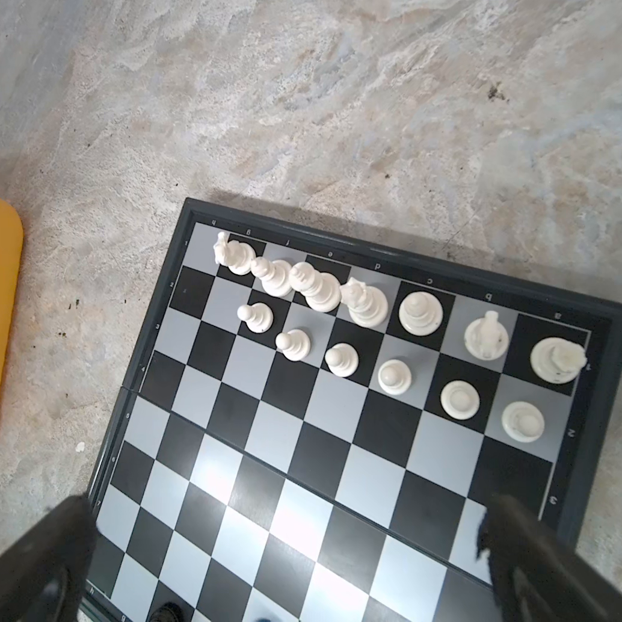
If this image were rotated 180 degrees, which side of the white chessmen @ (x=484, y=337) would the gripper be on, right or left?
right

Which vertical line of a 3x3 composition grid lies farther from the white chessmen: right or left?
left

